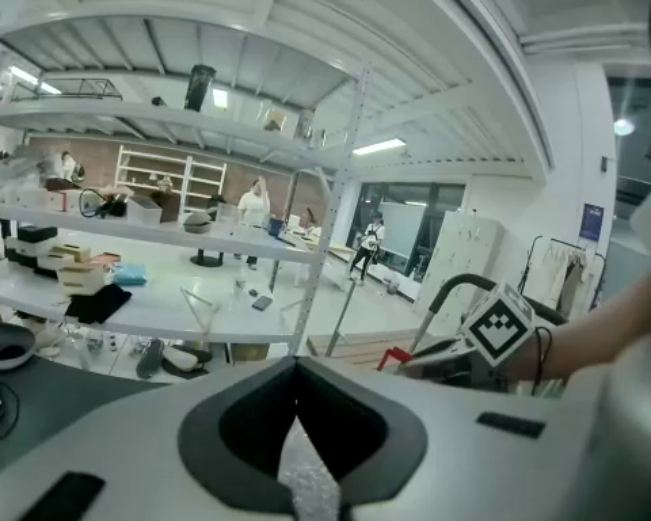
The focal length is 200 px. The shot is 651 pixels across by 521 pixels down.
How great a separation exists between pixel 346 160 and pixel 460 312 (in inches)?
121.91

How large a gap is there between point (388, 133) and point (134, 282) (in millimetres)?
3898

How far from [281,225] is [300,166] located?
36.1 cm

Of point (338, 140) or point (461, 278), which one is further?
point (338, 140)

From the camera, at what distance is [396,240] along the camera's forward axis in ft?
15.930

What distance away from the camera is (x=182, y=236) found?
24.15 inches

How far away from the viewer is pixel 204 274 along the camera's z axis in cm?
258.3

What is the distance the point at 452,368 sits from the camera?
0.248 metres

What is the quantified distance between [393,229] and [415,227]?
573 mm

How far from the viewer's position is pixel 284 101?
1.076 meters

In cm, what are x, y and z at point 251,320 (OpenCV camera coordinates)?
(-37.0, 31.3, 97.8)

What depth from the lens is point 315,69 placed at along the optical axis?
725 millimetres

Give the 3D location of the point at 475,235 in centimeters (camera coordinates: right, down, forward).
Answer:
(226.2, -35.5, 280.3)

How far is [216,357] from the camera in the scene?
1.110 meters

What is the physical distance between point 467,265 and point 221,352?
333.6 centimetres

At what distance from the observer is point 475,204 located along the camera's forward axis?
10.479 ft

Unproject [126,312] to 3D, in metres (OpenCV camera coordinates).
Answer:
(-0.865, 0.246, 0.642)

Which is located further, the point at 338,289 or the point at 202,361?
the point at 338,289

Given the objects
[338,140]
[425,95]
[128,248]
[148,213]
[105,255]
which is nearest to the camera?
[148,213]

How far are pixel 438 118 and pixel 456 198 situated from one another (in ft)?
6.301

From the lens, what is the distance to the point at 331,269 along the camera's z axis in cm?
488.0

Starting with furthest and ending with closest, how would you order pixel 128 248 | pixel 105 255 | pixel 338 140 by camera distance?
pixel 338 140
pixel 128 248
pixel 105 255

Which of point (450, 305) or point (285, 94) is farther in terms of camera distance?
point (450, 305)
